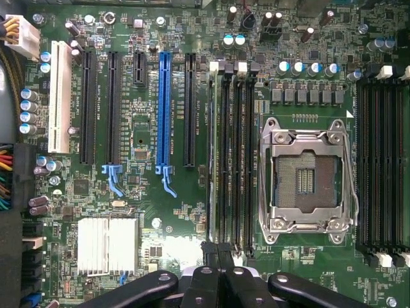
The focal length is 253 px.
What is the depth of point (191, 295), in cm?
8.1
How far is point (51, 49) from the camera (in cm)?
20.6
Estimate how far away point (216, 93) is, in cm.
19.6
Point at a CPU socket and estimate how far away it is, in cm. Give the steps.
Pixel: (307, 180)
Endpoints: (308, 232), (308, 130)
Apparent size = 232 - 130 = 102 px
Actual size ≈ 8.3 cm
Distance = focal length × actual size / apparent size = 253 × 8.3 / 102 = 20.6 cm
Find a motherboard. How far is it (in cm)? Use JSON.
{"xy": [154, 212], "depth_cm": 20.5}
